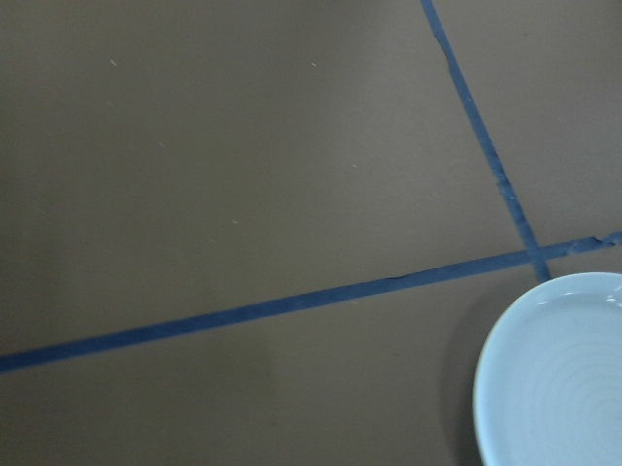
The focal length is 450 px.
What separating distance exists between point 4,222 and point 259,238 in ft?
0.544

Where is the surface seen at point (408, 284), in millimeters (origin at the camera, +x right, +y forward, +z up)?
(64, 298, -33)

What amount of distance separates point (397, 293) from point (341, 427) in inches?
3.51

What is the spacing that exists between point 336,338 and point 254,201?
0.355ft

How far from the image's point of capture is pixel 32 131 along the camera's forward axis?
1.043 ft

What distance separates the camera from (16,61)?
338 mm

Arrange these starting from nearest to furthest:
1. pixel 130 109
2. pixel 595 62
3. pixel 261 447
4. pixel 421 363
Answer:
pixel 261 447 < pixel 421 363 < pixel 130 109 < pixel 595 62

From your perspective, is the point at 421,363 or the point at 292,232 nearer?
the point at 421,363

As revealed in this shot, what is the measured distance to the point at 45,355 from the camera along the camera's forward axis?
0.266 metres

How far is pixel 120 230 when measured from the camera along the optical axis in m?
0.297

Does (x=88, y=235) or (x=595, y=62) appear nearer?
(x=88, y=235)

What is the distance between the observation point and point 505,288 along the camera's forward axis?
304 millimetres

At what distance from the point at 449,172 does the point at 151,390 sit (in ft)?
0.815

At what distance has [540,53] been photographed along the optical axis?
384mm

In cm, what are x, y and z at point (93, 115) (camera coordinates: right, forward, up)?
(-15.8, 32.7, 8.8)

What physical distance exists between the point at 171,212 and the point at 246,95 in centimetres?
10.9

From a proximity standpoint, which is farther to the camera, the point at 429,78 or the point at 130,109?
the point at 429,78

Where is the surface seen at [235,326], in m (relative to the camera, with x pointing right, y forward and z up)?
(-0.047, 0.280, -0.056)

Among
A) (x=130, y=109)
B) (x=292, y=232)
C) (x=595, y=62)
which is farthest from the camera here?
(x=595, y=62)

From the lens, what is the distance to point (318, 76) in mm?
357

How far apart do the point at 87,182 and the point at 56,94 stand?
0.079m

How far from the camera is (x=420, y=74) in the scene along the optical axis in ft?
1.198

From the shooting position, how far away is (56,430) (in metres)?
0.253
